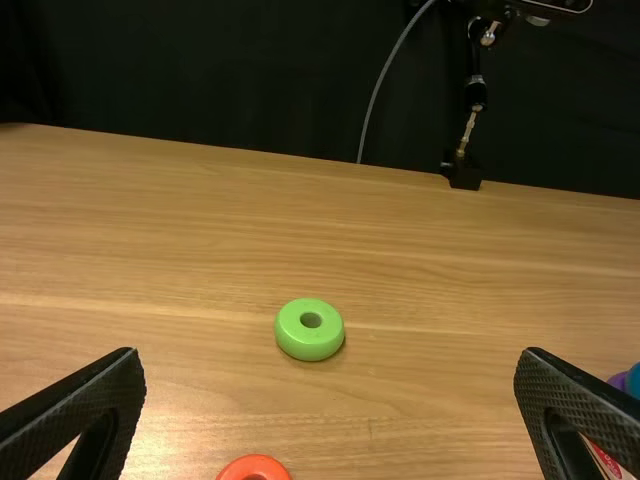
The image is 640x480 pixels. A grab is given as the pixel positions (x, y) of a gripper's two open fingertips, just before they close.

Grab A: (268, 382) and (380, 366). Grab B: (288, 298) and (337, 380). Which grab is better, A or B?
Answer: B

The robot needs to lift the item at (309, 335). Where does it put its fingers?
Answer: [[260, 326], [355, 344]]

